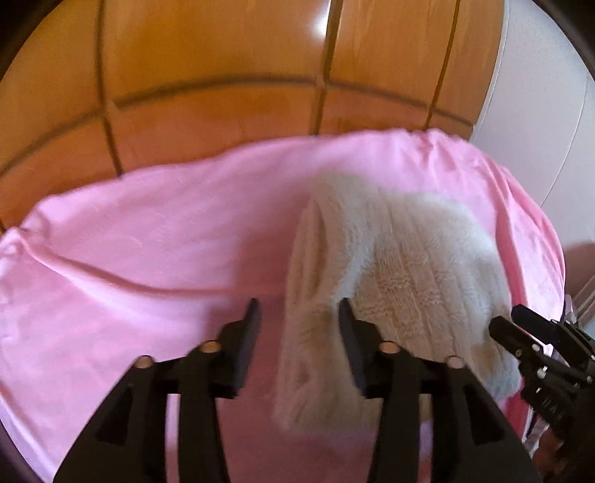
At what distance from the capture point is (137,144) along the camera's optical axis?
0.910 ft

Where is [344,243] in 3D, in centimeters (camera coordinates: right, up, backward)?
(3.5, 0.2, -15.8)

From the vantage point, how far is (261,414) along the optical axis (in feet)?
0.422

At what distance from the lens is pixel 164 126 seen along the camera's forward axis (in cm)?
28.3

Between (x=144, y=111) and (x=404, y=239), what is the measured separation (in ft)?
1.323

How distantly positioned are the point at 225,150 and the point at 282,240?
249mm

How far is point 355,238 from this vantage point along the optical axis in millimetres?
160

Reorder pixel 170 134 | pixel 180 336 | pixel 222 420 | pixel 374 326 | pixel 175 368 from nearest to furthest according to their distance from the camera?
pixel 175 368 → pixel 374 326 → pixel 222 420 → pixel 180 336 → pixel 170 134

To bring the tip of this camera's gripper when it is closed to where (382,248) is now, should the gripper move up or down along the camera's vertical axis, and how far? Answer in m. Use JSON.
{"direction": "up", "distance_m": 0.034}

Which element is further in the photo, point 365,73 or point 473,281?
point 365,73

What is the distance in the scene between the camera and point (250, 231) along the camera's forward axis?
245 millimetres

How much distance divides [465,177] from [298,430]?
591 millimetres

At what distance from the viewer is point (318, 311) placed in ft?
0.416

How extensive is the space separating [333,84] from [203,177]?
312 millimetres

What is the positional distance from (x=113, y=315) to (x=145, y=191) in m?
0.200

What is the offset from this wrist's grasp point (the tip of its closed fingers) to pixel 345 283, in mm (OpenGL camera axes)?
(32, 11, -10)

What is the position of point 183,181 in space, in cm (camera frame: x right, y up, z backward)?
(-17.8, 10.3, -30.5)

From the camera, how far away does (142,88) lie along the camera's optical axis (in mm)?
215

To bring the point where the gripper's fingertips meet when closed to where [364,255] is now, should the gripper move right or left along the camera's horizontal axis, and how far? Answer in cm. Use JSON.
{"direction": "right", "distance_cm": 4.9}

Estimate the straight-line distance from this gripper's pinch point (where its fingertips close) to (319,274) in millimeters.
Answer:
32

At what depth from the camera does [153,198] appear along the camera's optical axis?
272 mm

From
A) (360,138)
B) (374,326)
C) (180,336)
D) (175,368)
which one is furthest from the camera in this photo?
(360,138)

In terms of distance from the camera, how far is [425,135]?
49.0 cm

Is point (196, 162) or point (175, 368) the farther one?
point (196, 162)

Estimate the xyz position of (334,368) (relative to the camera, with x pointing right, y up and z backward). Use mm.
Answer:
(19, -63, -102)

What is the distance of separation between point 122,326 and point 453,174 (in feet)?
2.110

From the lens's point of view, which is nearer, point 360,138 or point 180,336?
point 180,336
